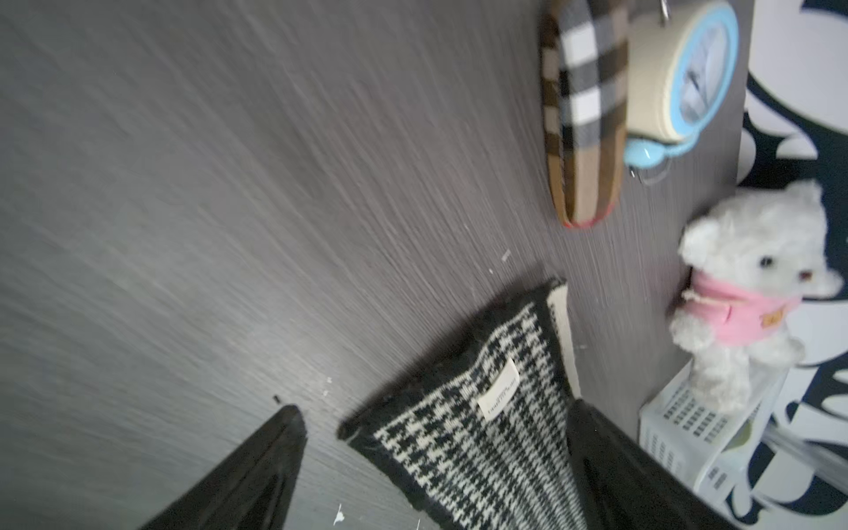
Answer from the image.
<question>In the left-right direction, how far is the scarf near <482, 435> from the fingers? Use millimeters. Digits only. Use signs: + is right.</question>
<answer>+50</answer>
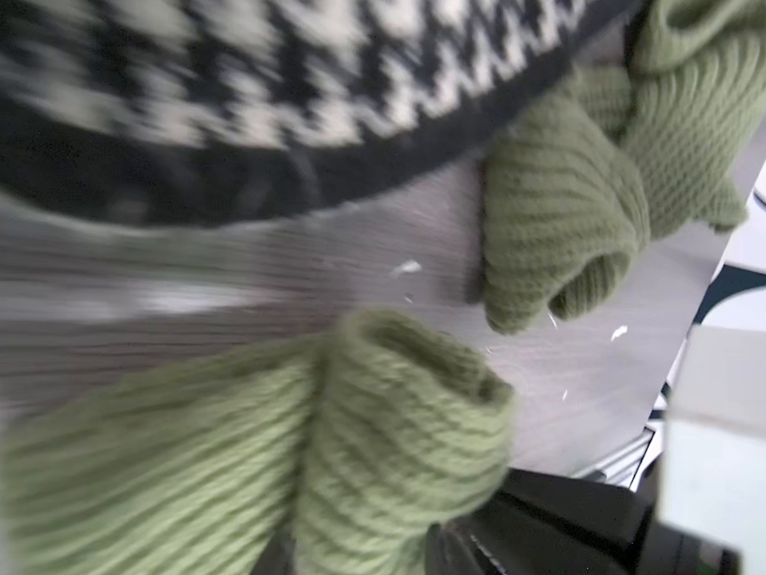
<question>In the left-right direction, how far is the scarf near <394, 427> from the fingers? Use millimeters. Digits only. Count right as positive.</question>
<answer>+10</answer>
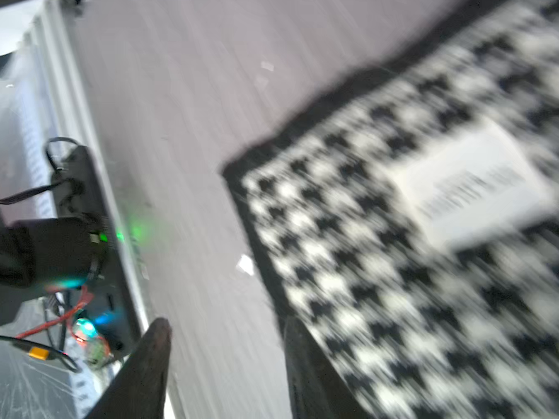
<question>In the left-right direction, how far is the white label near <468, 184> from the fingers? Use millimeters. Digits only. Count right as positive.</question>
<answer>+111</answer>
